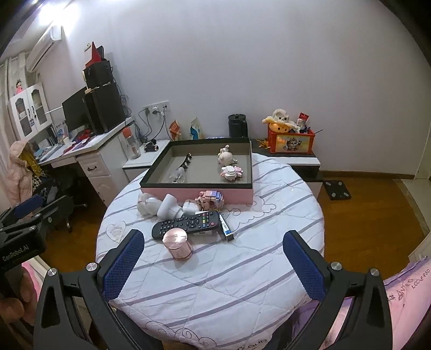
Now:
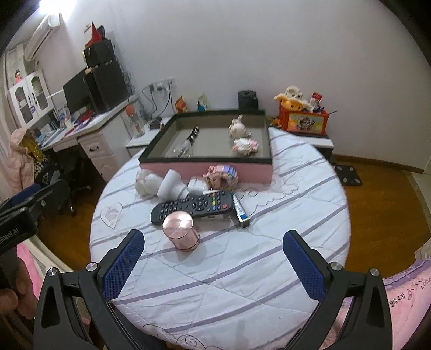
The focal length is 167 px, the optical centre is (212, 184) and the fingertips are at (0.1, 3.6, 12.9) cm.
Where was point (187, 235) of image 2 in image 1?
[183, 247]
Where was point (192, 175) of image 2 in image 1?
[186, 199]
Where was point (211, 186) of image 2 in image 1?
[201, 208]
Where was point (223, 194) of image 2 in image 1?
[211, 214]
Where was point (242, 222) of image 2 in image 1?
[227, 237]
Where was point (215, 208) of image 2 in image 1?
[204, 225]
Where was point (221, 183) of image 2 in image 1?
[209, 205]
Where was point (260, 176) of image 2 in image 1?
[242, 198]
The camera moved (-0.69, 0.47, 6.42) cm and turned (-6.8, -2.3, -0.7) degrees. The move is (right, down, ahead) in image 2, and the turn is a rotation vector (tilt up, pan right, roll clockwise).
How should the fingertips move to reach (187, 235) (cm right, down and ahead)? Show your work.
In image 1: (183, 247)
Lens distortion: too large to triangulate
Depth ≈ 21.7 cm
Right of the camera ≈ -3.3 cm
Down from the camera ≈ 6.9 cm
Offset = (right, down, depth) − fingertips = (-3.3, 6.9, 21.7) − (0.1, 3.6, 12.9) = (-3.4, 3.3, 8.8) cm
Is that point where the fingertips would close? no
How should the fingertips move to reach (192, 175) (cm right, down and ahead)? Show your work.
In image 1: (186, 199)
Lens distortion: small
Corrected for the turn = (186, 199) rotated by (6.8, 2.3, 0.7) degrees = (193, 179)
Parallax in y = 179 − 175 = 4 px, too small to triangulate
Depth ≈ 33.9 cm
Right of the camera = (x − centre x) × depth ÷ focal length = (192 − 212) × 33.9 ÷ 167 = -4.1 cm
Down from the camera = (y − centre y) × depth ÷ focal length = (175 − 184) × 33.9 ÷ 167 = -1.8 cm
Offset = (right, down, depth) − fingertips = (-4.1, -1.8, 33.9) − (0.1, 3.6, 12.9) = (-4.2, -5.4, 21.0) cm
Is that point where the fingertips would close? no
